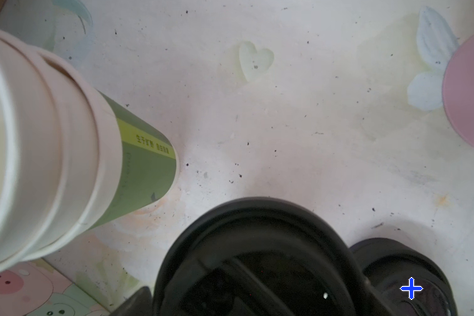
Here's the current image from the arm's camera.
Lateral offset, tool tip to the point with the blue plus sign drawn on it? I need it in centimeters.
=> right 11.5
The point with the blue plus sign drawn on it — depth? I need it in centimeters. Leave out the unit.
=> 15.2
